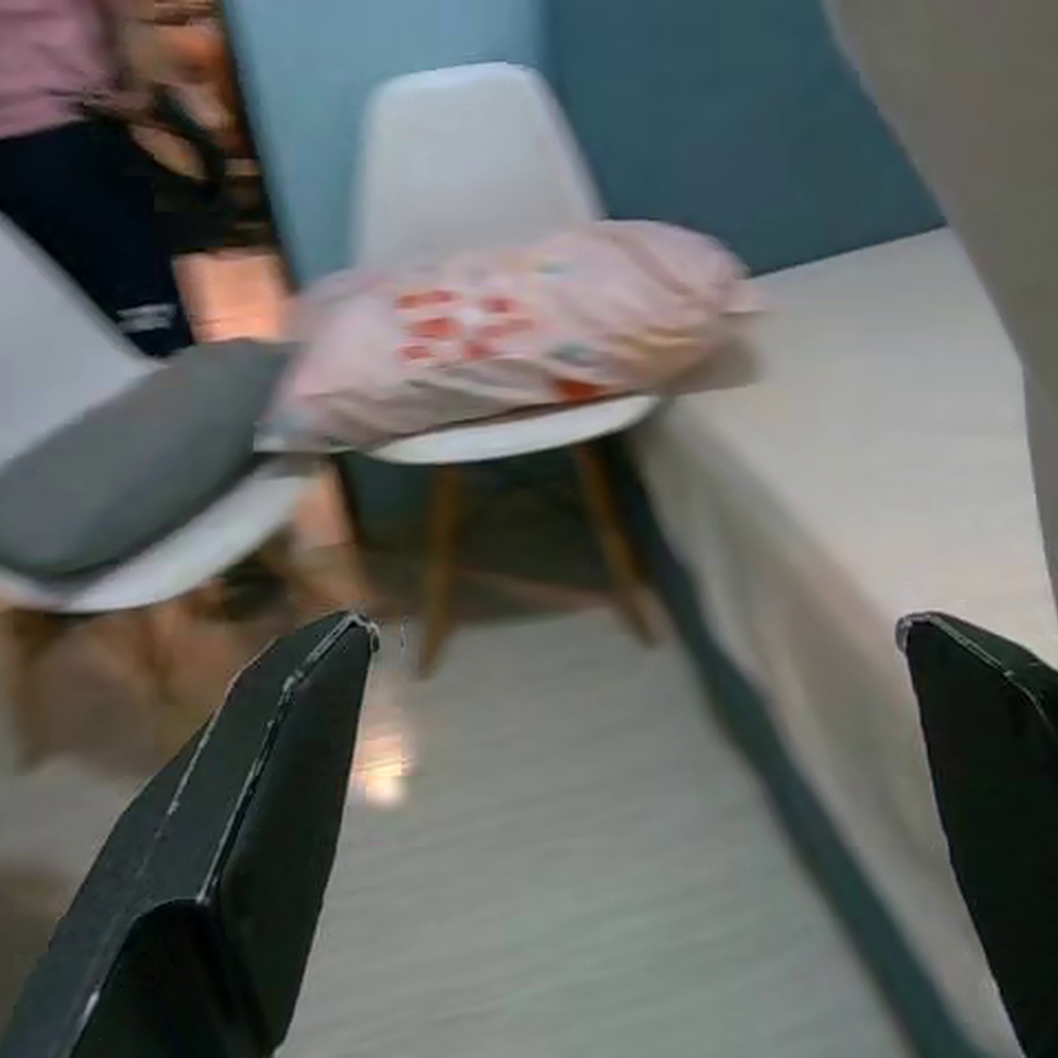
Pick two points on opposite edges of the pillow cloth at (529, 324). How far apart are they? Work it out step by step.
Real span ~ 56.2 cm
Edges: (293, 372), (744, 281)
Span in pixels = sqrt((744 - 293)**2 + (372 - 281)**2) = 460 px
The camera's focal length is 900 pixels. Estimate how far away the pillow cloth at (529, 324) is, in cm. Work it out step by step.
Distance = focal length * real span / span in pixels = 900 * 56.2 / 460 = 110.0 cm
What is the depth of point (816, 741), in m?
0.879
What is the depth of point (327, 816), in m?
0.092
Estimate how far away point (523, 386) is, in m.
1.112
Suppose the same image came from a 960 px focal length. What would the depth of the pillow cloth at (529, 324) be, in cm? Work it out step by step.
Distance = focal length * real span / span in pixels = 960 * 56.2 / 460 = 117.3 cm
